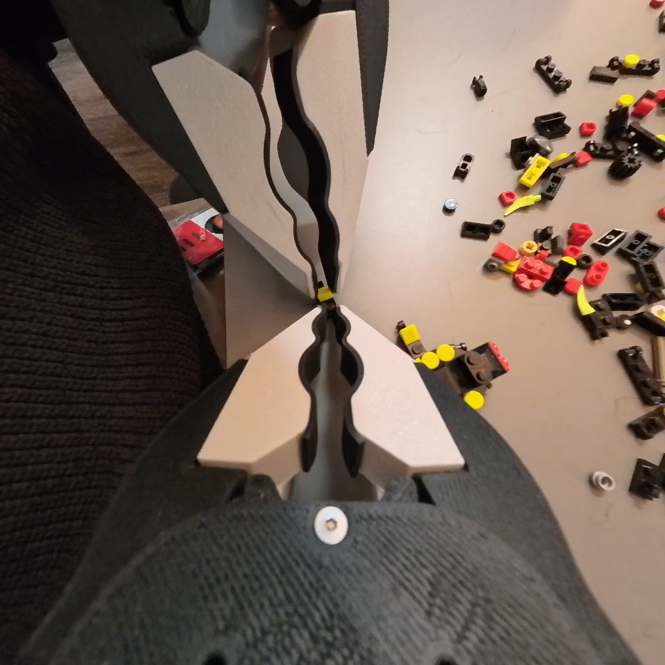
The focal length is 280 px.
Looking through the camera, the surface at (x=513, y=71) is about twenty centimetres away.
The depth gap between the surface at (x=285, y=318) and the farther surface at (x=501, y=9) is five centimetres.
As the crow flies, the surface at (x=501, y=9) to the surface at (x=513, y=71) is six centimetres.
